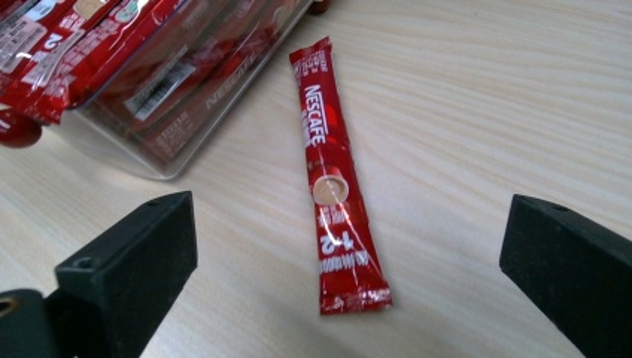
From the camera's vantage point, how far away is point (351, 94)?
183 mm

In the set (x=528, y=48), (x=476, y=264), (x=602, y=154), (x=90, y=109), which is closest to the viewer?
(x=90, y=109)

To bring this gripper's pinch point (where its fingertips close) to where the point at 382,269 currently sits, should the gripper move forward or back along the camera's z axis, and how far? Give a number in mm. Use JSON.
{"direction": "forward", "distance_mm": 19}

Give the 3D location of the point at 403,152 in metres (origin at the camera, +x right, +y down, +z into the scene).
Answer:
(0.043, -0.013, 0.160)

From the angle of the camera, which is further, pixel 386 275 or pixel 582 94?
pixel 582 94

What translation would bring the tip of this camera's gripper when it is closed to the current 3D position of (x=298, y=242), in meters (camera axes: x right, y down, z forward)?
(-0.016, 0.021, 0.027)

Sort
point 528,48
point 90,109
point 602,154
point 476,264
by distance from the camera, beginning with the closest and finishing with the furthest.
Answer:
point 90,109 < point 476,264 < point 602,154 < point 528,48

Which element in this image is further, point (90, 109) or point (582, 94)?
point (582, 94)

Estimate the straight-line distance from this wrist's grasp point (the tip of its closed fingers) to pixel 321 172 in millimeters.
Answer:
33

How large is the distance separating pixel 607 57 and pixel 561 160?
0.09 m

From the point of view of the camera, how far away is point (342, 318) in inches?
4.84

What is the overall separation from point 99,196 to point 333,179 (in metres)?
0.12

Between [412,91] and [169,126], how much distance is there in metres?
0.13

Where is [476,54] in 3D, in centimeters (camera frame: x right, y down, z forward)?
(9.7, -7.5, 19.4)

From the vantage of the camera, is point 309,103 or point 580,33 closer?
point 309,103

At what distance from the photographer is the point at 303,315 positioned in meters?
0.12

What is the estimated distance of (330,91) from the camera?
6.67 inches

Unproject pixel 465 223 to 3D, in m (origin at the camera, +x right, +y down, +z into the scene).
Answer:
(0.065, 0.019, 0.139)

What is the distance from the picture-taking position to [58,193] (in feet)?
0.53

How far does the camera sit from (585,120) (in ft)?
0.54

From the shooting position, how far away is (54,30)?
0.447 ft

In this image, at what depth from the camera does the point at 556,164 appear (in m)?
0.15

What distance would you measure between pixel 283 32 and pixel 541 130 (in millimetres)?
146

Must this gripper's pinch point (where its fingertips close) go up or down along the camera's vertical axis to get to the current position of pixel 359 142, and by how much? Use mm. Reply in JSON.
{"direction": "up", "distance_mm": 25}

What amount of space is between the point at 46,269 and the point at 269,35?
0.499 feet

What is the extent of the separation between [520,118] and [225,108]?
0.501ft

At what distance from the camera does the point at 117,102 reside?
116mm
